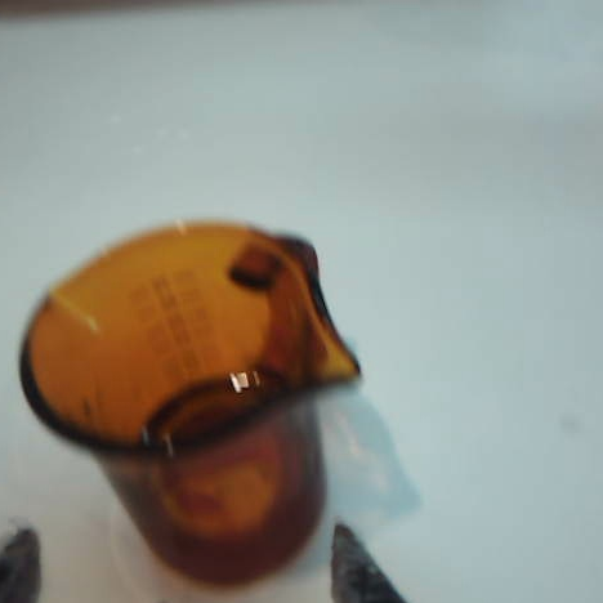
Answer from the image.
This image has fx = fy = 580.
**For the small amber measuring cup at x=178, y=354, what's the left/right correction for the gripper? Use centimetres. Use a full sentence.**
Lining my fingers up with the small amber measuring cup takes a sideways move of 0.9 centimeters to the left.

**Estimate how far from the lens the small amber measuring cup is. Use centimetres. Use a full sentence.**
Measured from the camera, the small amber measuring cup is 15.4 centimeters away.

